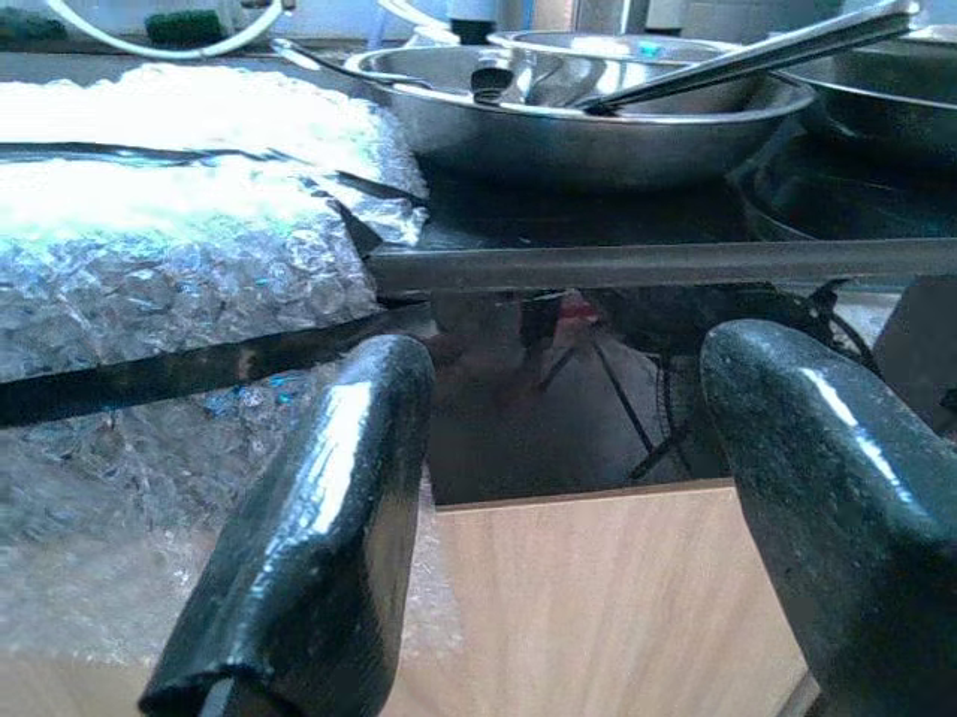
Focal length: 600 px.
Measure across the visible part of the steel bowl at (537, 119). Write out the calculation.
Actual size: about 14.1 cm
Opposite edges: (382, 103), (763, 143)
Apparent size = sqrt((763 - 382)^2 + (143 - 103)^2) = 383 px
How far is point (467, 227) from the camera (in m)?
0.196
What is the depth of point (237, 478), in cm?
16.9
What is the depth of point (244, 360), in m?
0.156
